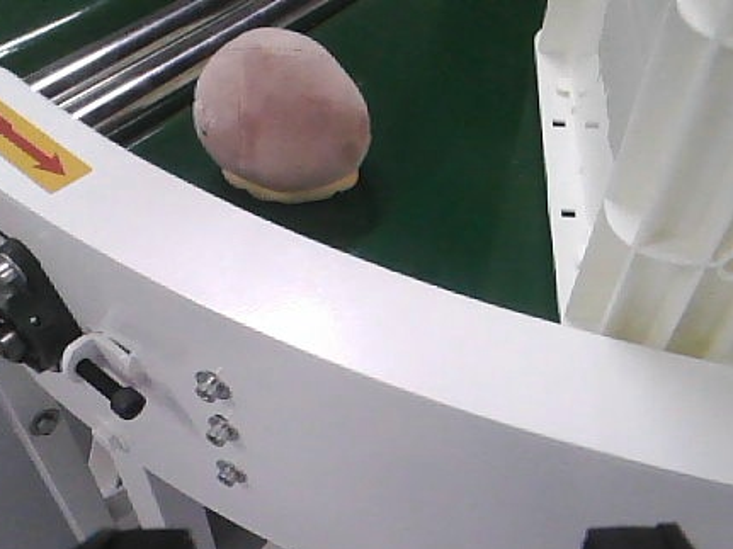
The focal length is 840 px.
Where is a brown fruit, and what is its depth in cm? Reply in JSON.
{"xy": [284, 109], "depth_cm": 41.2}
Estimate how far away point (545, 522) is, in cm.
35.7
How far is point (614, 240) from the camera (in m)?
0.332
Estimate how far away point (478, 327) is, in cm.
35.5
